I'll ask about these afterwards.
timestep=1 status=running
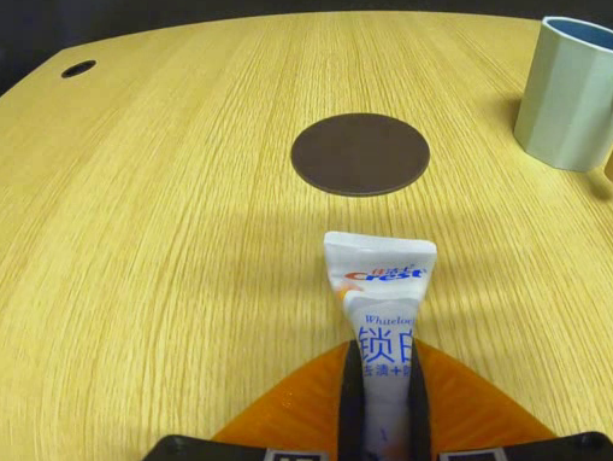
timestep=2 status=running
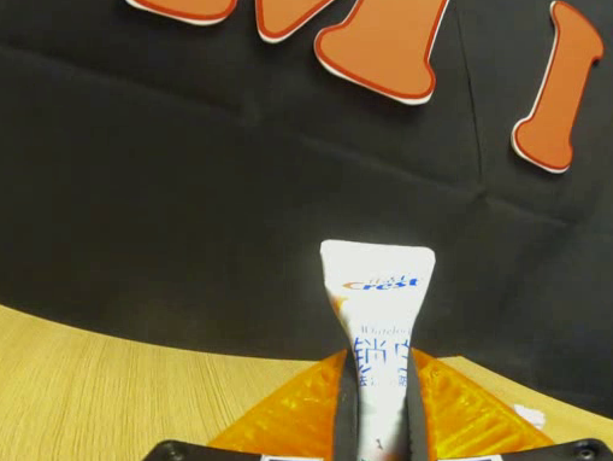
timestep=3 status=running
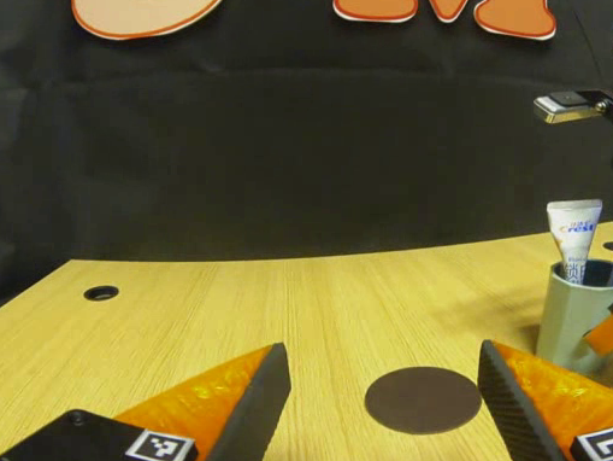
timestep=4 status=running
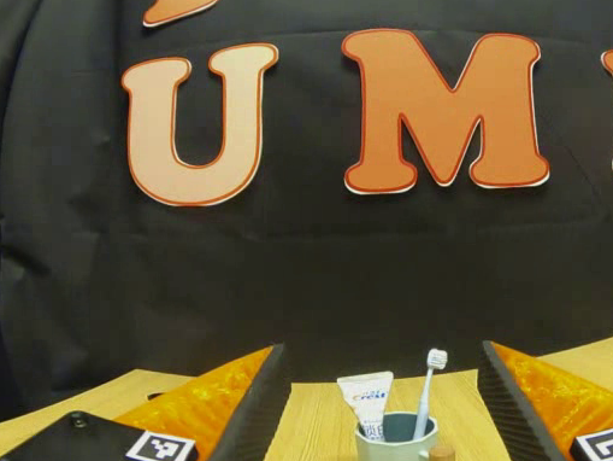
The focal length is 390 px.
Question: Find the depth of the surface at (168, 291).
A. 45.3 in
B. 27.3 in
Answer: B

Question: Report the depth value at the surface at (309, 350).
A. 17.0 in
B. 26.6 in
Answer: B

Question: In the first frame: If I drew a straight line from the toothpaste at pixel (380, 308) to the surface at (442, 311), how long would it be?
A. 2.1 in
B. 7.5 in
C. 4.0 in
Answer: A

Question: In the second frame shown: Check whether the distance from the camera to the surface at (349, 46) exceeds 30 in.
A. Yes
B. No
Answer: B

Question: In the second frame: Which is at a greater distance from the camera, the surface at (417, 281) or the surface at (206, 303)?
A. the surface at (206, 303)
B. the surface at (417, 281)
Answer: A

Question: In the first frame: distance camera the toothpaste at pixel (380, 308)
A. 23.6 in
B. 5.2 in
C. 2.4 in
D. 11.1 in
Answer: B

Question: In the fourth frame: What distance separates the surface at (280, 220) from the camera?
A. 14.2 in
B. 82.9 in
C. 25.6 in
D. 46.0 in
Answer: C

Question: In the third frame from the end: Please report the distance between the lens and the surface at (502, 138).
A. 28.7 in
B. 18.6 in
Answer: B

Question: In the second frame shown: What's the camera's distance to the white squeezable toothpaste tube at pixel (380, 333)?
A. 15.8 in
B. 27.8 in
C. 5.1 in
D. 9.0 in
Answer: C

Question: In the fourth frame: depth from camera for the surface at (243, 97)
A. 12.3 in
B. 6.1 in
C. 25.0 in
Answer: C

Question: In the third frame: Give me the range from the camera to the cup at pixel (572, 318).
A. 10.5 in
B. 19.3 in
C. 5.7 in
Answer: A

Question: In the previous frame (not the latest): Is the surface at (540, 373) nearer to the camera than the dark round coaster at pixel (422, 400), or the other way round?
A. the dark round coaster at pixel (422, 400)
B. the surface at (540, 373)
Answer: B

